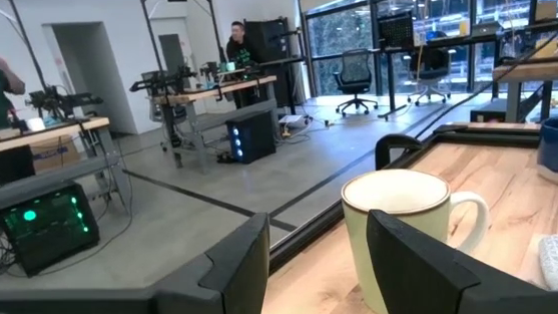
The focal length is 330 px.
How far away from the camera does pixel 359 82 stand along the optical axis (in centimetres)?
478.3

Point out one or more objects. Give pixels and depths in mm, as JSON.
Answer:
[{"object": "cream mug", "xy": [358, 242], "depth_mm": 288}]

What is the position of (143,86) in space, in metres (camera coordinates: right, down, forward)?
(-1.398, -0.724, 3.407)

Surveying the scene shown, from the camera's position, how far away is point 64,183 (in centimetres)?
217.8

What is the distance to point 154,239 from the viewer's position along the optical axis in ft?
7.298

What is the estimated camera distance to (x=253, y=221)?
96mm

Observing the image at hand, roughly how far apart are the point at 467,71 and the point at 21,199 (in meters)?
4.902

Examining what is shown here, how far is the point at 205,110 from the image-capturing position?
3.571 meters

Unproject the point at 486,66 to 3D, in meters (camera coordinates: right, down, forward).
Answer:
(2.690, -1.169, 4.146)

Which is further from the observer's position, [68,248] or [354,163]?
[354,163]

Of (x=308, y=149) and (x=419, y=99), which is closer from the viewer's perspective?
(x=308, y=149)

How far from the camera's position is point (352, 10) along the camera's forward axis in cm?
487.6

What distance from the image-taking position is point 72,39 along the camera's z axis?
5021 millimetres

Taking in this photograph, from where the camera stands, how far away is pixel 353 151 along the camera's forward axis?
129.63 inches

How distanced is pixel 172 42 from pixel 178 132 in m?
2.097

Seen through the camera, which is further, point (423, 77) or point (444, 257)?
point (423, 77)

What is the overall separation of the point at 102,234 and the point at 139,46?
3.632 m

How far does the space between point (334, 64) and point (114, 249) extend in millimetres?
4271
